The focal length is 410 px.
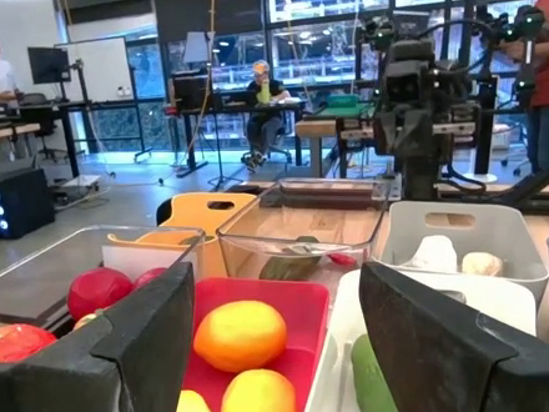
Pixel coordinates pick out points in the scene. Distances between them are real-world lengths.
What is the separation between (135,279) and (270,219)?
1.101ft

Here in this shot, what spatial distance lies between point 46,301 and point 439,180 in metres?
0.66

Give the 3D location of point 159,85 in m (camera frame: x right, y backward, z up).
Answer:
(-1.338, -4.581, 1.388)

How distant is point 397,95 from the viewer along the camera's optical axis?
1.838 ft

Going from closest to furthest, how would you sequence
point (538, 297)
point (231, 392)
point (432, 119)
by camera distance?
1. point (231, 392)
2. point (538, 297)
3. point (432, 119)

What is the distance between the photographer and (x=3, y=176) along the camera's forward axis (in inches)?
123.40

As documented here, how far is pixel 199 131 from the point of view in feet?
14.97

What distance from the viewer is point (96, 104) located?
4.26 metres

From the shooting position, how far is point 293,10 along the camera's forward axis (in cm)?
399.0

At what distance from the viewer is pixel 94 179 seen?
4.28 meters

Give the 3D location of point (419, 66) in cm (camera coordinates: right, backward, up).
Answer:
(18.7, -54.3, 18.0)

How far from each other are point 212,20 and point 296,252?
14.046ft

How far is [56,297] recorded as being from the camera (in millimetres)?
388

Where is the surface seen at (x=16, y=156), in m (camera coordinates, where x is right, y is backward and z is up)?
(-2.317, -3.433, 0.444)

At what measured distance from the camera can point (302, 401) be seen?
307mm

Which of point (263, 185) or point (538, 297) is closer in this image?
point (538, 297)

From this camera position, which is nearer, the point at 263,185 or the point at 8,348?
the point at 8,348

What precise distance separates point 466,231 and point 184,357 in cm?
48.5

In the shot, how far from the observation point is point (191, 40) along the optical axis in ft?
13.66

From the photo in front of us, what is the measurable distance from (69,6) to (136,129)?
1.59 meters

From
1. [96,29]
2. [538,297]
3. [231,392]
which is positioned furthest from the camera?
[96,29]

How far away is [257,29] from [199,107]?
3.394 ft

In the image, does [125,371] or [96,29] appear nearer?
[125,371]
